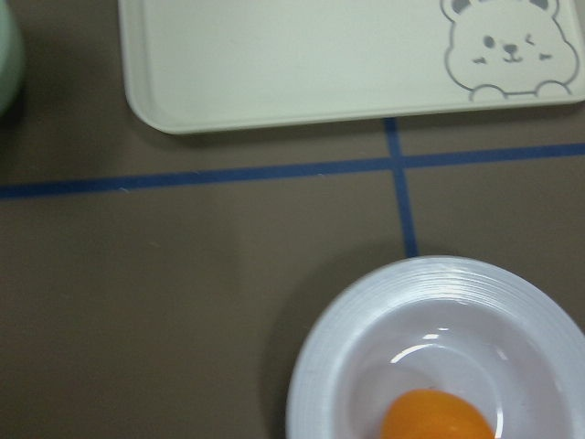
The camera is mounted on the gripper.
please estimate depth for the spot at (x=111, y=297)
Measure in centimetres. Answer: Maybe 29.5 cm.
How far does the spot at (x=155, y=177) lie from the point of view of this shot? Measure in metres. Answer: The spot at (x=155, y=177) sits about 0.309 m away.
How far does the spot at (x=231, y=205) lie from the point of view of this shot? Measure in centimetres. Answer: The camera is 30.9 cm from the spot at (x=231, y=205).
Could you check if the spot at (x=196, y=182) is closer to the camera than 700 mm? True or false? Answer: true
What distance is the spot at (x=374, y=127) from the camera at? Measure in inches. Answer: I'd say 12.8 in.
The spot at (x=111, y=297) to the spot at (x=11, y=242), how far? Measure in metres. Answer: Close to 0.081 m.
